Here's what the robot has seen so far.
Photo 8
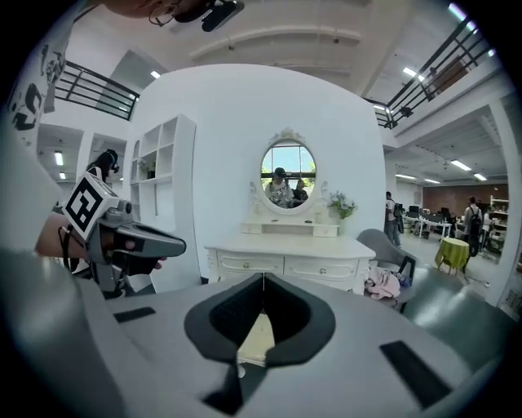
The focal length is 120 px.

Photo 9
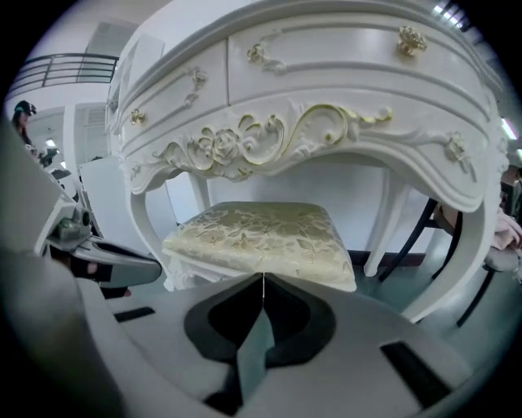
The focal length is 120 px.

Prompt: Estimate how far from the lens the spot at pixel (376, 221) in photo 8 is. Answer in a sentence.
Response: The spot at pixel (376, 221) in photo 8 is at a depth of 843 mm.

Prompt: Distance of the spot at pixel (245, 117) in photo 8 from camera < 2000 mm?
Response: Yes

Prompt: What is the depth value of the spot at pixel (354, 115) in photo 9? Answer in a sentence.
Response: The distance from the camera to the spot at pixel (354, 115) in photo 9 is 74 mm.

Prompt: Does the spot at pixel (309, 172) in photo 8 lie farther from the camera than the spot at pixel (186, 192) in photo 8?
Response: No

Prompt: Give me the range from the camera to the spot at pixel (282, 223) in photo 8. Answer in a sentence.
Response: From the lens, the spot at pixel (282, 223) in photo 8 is about 932 mm away.

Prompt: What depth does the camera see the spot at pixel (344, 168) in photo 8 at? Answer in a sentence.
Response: The spot at pixel (344, 168) in photo 8 lies at roughly 860 mm from the camera.

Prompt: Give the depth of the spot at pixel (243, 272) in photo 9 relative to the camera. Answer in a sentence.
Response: The camera is separated from the spot at pixel (243, 272) in photo 9 by 159 mm.

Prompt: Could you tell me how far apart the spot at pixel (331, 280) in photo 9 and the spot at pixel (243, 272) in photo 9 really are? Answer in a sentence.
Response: The segment joining the spot at pixel (331, 280) in photo 9 and the spot at pixel (243, 272) in photo 9 has a length of 117 mm.

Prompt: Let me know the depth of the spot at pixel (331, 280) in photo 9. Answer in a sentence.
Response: The spot at pixel (331, 280) in photo 9 is at a depth of 134 mm.

